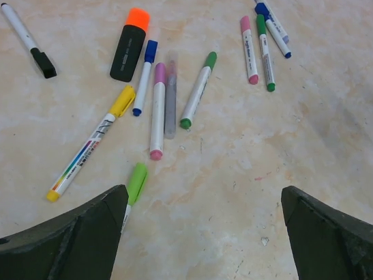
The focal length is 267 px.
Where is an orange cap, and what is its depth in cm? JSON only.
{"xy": [139, 17], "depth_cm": 32.6}
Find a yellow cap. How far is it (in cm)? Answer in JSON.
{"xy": [125, 100], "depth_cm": 28.2}
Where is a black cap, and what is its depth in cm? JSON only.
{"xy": [44, 63], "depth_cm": 26.9}
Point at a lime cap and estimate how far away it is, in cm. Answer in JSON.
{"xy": [137, 180], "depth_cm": 24.9}
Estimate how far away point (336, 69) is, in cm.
42.5
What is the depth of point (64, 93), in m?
0.275
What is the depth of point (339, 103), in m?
0.393
